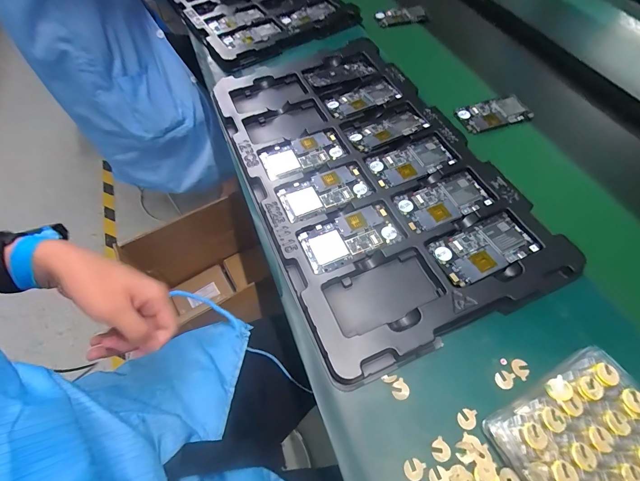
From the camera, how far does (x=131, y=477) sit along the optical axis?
0.29m

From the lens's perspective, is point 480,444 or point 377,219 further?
point 377,219

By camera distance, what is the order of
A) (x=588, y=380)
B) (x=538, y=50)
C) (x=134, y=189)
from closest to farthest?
(x=588, y=380) → (x=538, y=50) → (x=134, y=189)

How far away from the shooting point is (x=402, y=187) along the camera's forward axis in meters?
0.47

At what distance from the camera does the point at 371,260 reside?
414mm

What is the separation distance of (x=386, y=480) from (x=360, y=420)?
0.174ft

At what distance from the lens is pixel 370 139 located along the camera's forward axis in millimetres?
519

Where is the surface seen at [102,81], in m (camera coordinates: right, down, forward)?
(-0.561, -0.410, 0.837)

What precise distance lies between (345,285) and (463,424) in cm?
18.4

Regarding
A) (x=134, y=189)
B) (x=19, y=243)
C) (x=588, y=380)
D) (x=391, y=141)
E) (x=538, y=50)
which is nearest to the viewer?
(x=588, y=380)

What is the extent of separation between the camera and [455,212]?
0.44 meters

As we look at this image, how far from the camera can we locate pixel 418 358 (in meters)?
0.36

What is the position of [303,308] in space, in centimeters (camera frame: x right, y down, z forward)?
(-1.8, 7.7, 37.0)

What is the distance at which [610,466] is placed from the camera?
0.28 meters

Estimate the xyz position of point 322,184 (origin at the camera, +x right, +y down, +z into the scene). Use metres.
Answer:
(0.004, -0.084, 0.482)

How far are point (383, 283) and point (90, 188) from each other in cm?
157.0

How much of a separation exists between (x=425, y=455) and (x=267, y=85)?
2.044ft

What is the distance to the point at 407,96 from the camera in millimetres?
567

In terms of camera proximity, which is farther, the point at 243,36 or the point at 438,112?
the point at 243,36

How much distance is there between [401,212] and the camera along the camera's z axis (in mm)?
447

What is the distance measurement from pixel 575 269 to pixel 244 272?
3.007ft

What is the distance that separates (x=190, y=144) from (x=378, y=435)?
962 mm

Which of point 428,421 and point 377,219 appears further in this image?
point 377,219
